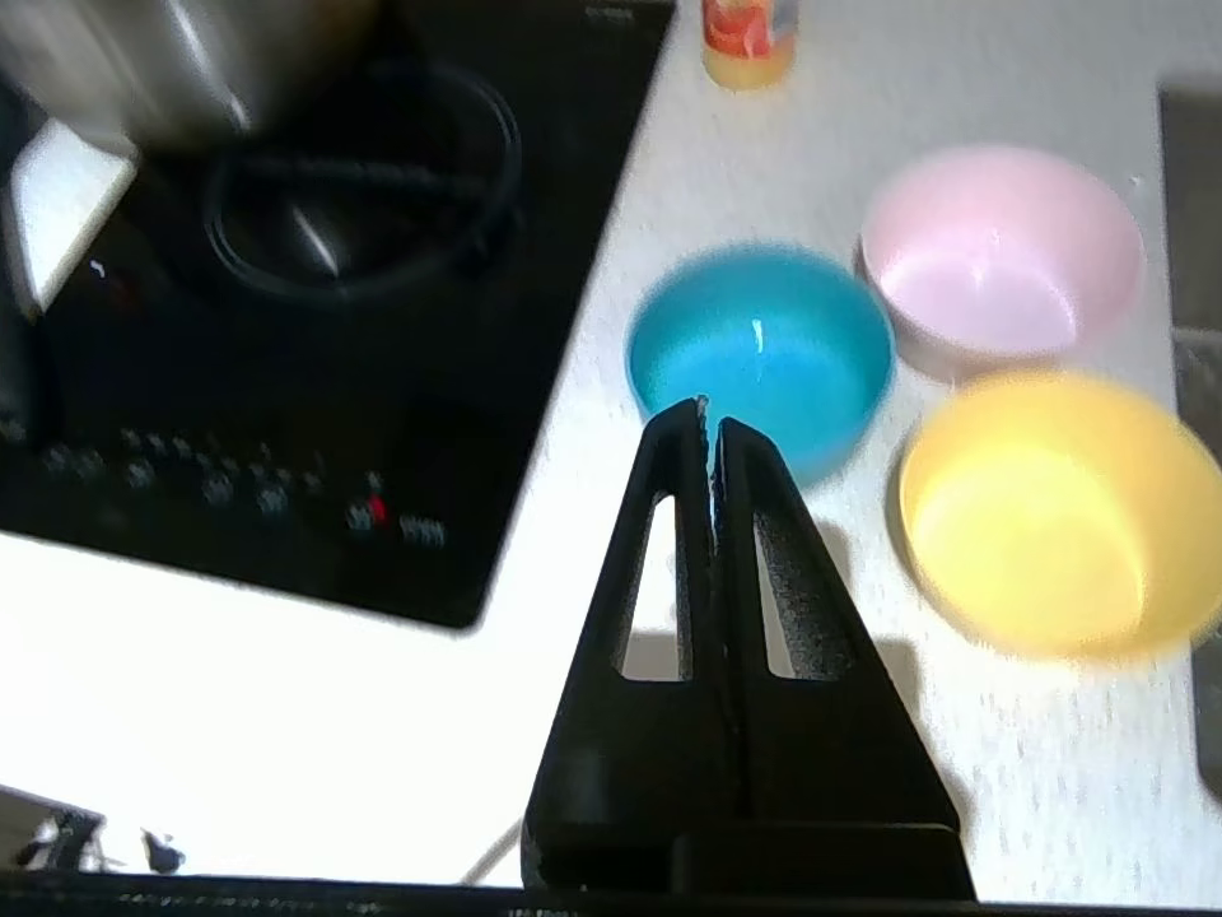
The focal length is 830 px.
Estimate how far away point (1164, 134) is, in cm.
45.2
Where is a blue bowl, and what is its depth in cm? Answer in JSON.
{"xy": [763, 329], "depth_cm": 40.3}
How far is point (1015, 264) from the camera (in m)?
0.419
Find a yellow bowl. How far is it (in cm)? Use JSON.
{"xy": [1062, 494], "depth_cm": 36.3}
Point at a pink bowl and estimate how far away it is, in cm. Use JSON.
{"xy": [1001, 233], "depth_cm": 42.5}
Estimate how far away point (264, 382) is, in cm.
42.8
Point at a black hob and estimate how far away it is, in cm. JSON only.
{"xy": [316, 307], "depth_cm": 44.7}
